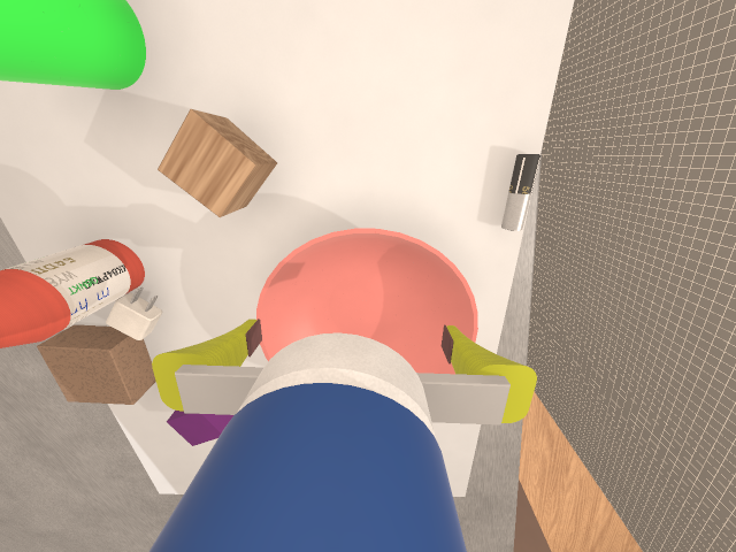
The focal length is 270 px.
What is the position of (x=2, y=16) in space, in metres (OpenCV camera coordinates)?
(-0.132, -0.094, 0.098)

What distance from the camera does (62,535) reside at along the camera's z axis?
41.7cm

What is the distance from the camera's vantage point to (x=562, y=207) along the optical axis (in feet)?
2.07

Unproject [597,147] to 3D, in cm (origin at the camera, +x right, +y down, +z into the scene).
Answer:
(42.9, -24.0, 50.7)

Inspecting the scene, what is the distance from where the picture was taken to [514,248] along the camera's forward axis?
0.21 metres

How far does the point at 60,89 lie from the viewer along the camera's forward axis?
0.18m

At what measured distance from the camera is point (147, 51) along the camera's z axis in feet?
0.55

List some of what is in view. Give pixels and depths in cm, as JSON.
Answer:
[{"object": "bottle", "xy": [63, 289], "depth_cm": 16.9}, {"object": "plug", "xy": [135, 315], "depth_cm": 22.7}, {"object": "battery", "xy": [520, 191], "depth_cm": 18.3}, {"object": "block", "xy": [216, 162], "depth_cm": 15.4}, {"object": "box", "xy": [98, 365], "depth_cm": 22.9}, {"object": "bowl", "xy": [368, 296], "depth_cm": 22.9}]

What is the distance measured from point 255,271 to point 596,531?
97.77 inches

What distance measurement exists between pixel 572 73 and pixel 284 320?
0.72m

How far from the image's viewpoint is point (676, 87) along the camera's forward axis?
364mm

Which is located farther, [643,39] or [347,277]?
[643,39]

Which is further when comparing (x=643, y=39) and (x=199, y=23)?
(x=643, y=39)

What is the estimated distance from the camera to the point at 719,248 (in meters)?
0.34

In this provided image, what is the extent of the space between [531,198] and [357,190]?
129 mm

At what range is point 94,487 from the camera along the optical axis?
0.36 meters

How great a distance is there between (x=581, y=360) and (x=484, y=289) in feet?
2.04

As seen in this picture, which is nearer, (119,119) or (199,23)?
(199,23)
